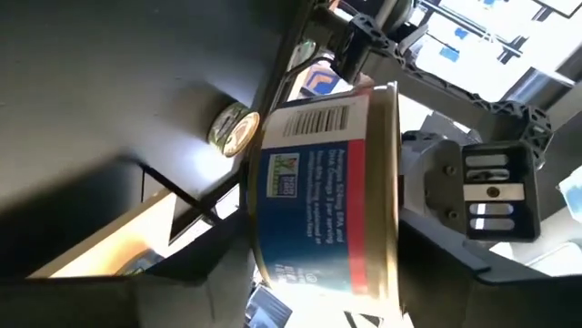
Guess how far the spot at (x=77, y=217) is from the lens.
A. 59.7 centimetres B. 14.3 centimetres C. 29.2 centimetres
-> C.
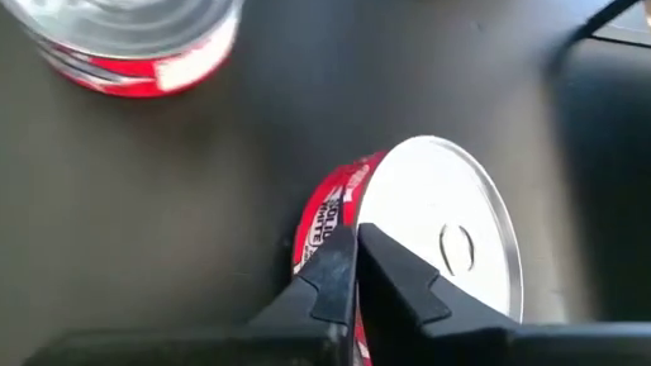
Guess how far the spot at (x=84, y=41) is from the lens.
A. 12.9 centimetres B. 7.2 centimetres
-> A.
